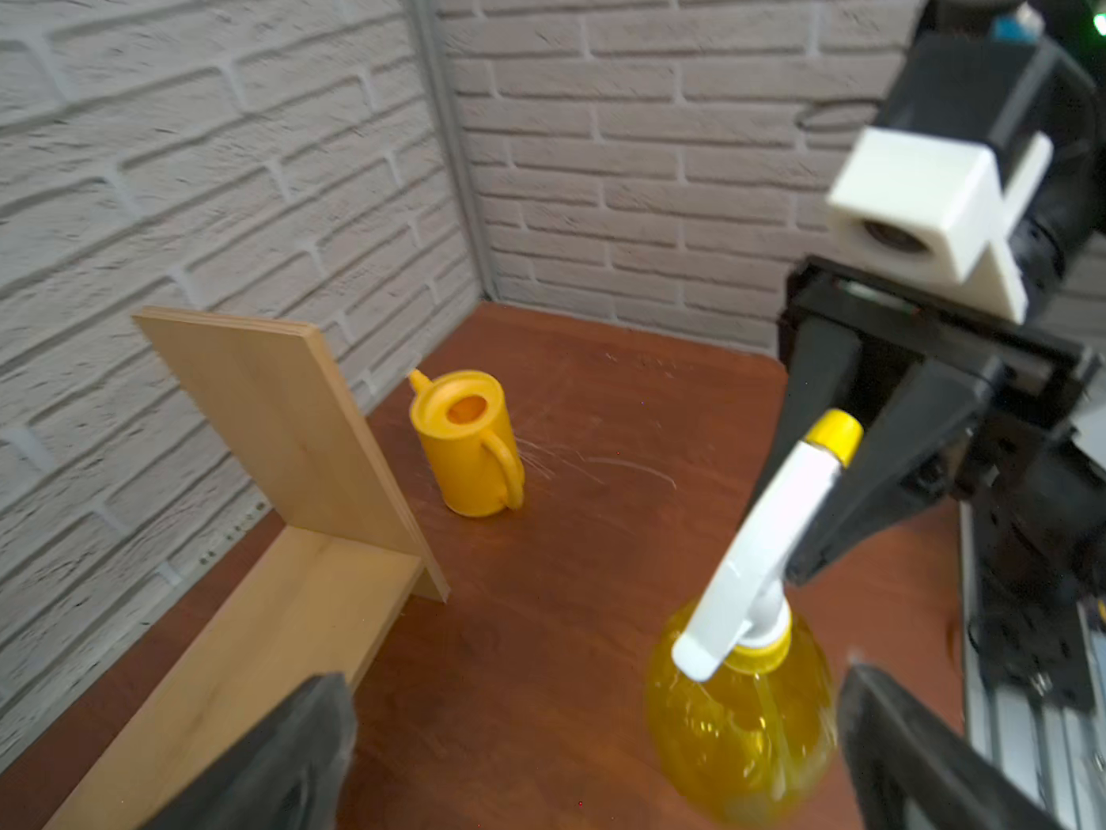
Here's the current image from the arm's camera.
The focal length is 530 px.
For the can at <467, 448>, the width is 9 cm.
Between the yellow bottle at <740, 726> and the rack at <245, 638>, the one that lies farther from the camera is the rack.
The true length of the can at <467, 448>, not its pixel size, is 15 cm.
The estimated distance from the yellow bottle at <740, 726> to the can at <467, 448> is 38 cm.
